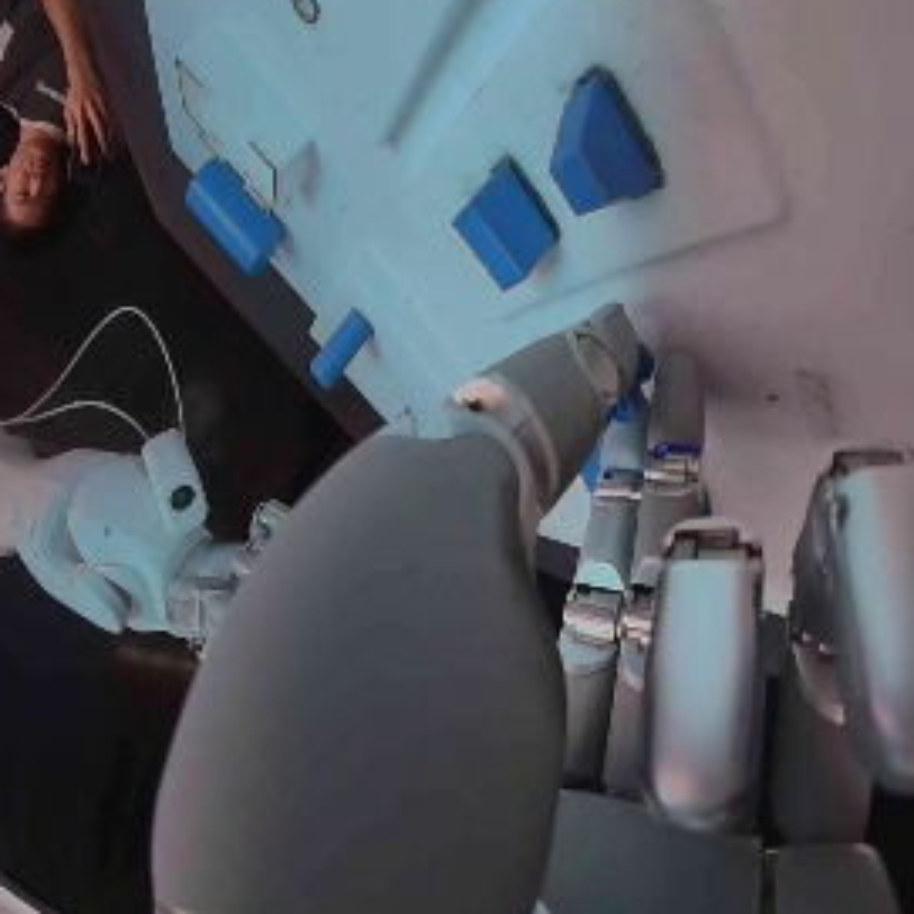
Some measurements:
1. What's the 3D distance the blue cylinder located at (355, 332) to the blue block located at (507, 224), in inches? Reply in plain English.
The 3D distance between the blue cylinder located at (355, 332) and the blue block located at (507, 224) comes to 5.8 inches.
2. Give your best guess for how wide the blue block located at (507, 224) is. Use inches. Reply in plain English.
Edge to edge, the blue block located at (507, 224) spans 0.8 inches.
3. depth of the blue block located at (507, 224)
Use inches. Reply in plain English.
The distance between the lens and the blue block located at (507, 224) is 4.1 inches.
